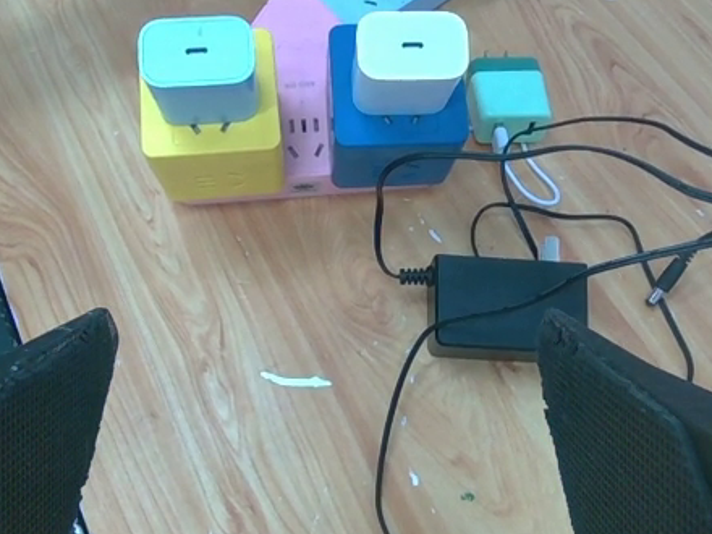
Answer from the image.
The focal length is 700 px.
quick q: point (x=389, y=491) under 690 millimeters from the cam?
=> yes
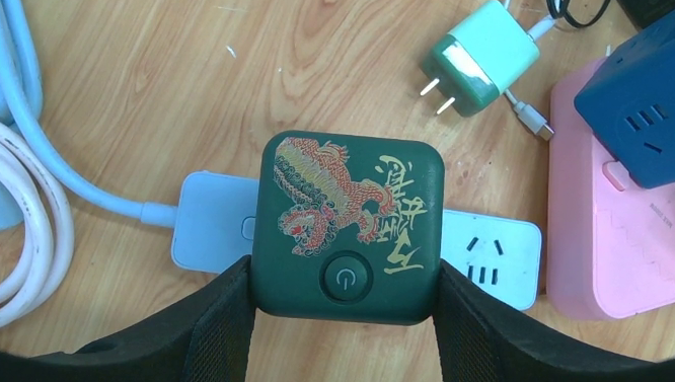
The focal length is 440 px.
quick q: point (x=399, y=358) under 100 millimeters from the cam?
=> no
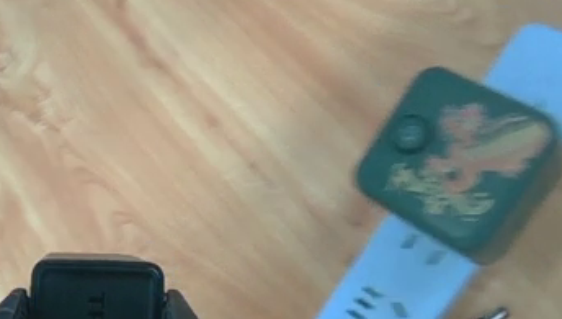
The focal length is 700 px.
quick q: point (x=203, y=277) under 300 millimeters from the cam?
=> no
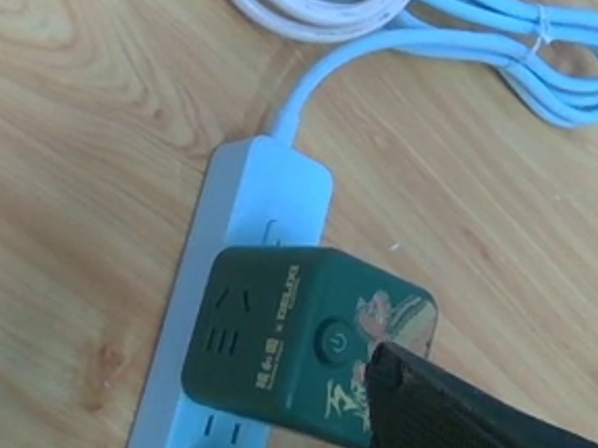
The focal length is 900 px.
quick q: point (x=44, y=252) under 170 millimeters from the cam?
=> no
